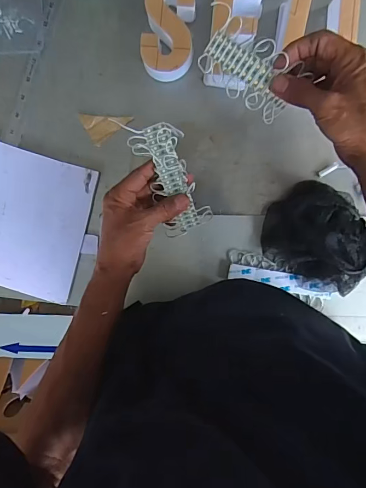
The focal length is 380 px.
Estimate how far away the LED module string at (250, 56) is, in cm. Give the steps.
Opposite edges: (214, 2), (269, 123)
True size ≈ 13.9 cm
Size in the image = √((269 - 214)² + (123 - 2)²) = 133 px
Depth = focal length · true size / size in the image = 380 · 13.9 / 133 = 39.7 cm
